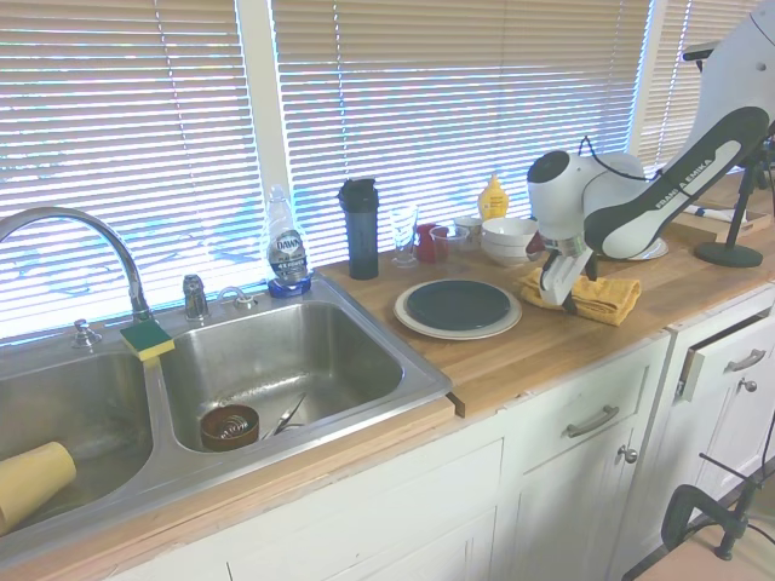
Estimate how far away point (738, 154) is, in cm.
58.9
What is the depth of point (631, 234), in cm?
67.5
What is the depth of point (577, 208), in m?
0.771
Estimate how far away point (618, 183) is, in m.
0.708
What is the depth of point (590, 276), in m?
0.991
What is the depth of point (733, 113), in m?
0.567
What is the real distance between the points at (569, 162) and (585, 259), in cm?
24.0
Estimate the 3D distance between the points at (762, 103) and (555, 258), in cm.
35.5
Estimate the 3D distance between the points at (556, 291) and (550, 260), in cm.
5.6
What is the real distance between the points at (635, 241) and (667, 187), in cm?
8.6
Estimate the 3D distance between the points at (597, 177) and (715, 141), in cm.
17.5
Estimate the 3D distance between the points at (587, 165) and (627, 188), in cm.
7.1
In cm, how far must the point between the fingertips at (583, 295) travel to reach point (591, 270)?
5.5
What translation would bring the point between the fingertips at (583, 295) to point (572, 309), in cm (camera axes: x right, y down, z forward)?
-3.6, 2.6, -3.6
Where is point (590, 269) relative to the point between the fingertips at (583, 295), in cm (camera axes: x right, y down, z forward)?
0.7, -5.4, -1.8
